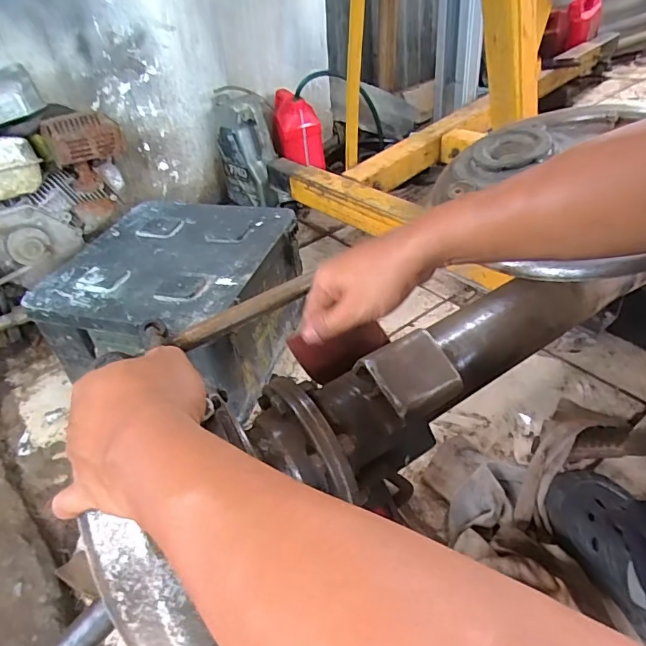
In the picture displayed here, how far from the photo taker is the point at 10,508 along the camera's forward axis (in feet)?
2.282

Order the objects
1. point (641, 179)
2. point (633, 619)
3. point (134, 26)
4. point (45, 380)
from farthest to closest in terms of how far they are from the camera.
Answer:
point (134, 26), point (45, 380), point (633, 619), point (641, 179)

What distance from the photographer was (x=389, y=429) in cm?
40.1

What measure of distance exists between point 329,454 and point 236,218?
2.149 feet

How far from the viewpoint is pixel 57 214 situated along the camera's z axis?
38.05 inches

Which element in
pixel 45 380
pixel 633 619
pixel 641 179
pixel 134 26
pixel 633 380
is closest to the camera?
pixel 641 179

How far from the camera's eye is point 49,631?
568 millimetres

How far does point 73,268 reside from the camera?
0.822 metres

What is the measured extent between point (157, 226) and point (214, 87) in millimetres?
567

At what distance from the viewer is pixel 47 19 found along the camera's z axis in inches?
38.27

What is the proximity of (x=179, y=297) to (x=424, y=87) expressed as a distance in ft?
4.506

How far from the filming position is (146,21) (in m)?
1.094

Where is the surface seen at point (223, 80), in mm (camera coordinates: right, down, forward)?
(-265, -643, 1277)

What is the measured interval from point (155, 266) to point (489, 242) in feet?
2.046

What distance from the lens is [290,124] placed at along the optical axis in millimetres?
1297

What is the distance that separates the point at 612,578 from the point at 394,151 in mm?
969

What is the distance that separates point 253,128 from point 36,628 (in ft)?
3.572

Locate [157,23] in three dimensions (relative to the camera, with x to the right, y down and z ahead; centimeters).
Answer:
(-38.1, -69.2, 111.0)

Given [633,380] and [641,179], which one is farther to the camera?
[633,380]

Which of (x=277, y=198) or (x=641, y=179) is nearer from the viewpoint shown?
(x=641, y=179)

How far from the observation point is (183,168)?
1.336 m

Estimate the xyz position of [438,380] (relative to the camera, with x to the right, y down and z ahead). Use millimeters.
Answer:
(92, 46, 392)

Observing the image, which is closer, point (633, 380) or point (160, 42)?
point (633, 380)
